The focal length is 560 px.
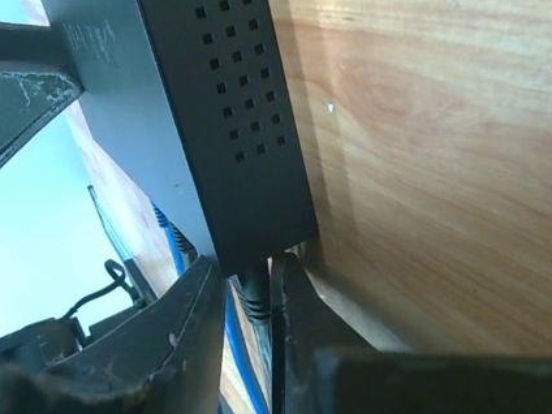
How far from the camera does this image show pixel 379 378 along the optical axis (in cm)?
3.3

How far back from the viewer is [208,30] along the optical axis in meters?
0.11

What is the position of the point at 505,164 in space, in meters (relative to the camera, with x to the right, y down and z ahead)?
(0.030, -0.005, 0.072)

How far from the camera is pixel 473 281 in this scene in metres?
0.09

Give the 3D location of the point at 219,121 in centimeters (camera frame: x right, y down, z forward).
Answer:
(-1.2, -1.8, 11.4)

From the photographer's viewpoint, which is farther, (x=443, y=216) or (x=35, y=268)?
(x=35, y=268)

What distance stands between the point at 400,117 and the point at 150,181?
0.09 metres

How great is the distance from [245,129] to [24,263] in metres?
0.75

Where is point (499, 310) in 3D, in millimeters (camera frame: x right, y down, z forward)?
(34, 16, 85)

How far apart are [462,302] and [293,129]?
51mm

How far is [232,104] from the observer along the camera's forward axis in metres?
0.11

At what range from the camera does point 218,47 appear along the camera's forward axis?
10.9 cm

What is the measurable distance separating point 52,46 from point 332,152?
17.2 cm

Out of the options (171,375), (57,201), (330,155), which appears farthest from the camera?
(57,201)

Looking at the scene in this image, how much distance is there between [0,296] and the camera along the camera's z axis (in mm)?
777

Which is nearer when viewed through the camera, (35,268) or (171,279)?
(171,279)

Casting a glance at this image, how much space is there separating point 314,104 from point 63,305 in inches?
31.64

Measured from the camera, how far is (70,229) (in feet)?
2.59

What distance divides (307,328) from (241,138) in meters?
0.04

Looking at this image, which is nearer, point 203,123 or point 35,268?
point 203,123

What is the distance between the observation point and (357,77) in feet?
0.31

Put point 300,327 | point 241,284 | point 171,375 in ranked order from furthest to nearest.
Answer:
point 241,284, point 300,327, point 171,375

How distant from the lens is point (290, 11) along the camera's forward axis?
0.342ft
